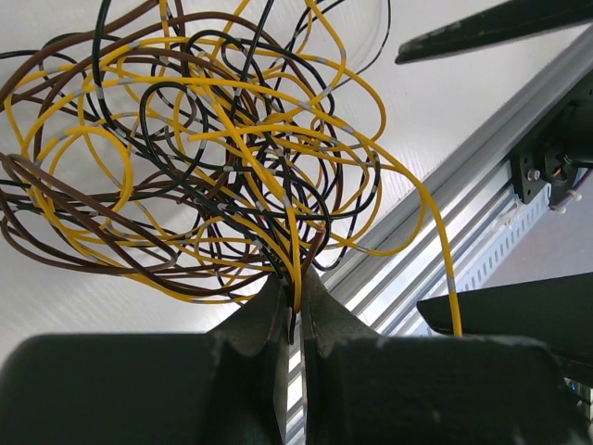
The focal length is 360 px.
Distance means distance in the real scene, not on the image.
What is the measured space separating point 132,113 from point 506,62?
0.326m

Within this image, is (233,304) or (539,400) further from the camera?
(233,304)

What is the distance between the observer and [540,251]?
0.472 metres

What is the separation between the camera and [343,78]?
0.762 ft

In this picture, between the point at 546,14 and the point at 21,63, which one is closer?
the point at 546,14

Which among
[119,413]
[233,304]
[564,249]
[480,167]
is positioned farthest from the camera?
[564,249]

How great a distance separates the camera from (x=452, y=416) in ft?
0.096

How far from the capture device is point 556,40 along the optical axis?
365mm

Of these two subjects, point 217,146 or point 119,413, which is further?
point 217,146

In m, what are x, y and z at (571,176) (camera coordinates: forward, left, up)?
(0.438, -0.332, 0.063)

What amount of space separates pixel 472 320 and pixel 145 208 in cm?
15.1

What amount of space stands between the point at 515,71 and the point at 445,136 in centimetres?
11.3

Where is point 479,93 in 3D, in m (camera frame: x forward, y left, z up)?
(0.317, -0.159, 0.119)

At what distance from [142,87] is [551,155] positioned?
412mm

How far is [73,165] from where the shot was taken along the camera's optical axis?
0.164 m

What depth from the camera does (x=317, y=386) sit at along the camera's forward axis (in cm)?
4.9

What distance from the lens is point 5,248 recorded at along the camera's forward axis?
0.157 metres

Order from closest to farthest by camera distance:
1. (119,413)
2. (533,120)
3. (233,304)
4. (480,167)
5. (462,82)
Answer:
(119,413) → (233,304) → (462,82) → (480,167) → (533,120)

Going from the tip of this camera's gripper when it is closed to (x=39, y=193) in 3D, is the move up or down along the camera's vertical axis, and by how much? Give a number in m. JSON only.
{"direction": "up", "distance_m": 0.030}

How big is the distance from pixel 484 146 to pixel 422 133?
0.095 metres

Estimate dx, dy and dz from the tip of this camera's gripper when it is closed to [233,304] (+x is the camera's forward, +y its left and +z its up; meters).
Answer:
(0.080, 0.040, -0.031)

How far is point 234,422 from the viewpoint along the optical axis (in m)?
0.048

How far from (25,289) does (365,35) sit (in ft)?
0.781

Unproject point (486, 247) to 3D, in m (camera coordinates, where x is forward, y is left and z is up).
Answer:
(0.390, -0.203, -0.020)

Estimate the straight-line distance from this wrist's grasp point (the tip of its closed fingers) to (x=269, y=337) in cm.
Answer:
7.5

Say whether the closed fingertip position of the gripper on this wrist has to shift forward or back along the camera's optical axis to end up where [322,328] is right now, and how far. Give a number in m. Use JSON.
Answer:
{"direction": "back", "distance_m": 0.068}

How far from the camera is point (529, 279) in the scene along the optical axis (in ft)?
1.558
